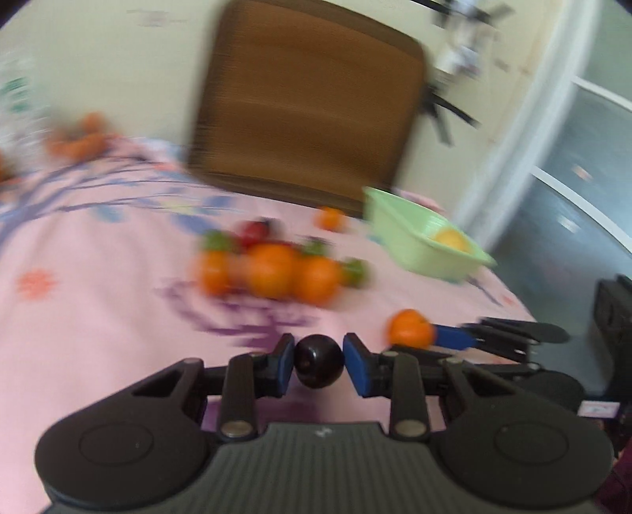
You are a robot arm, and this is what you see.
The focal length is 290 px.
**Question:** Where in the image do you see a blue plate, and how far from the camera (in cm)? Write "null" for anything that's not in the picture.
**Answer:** null

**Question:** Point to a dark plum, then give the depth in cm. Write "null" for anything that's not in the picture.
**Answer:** (319, 370), 13.0 cm

